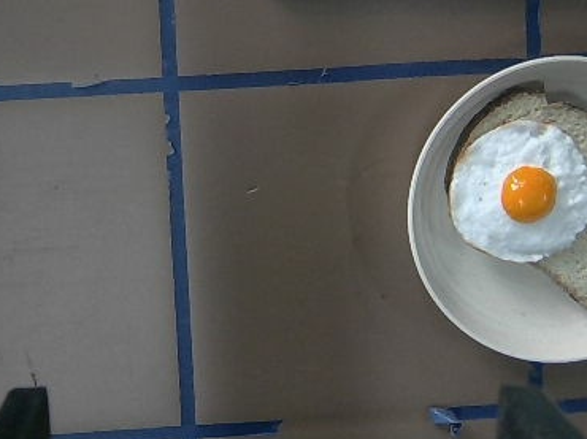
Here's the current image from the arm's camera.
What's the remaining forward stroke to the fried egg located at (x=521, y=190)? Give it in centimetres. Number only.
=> 29.9
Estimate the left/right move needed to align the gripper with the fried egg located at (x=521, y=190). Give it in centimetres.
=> right by 17.8
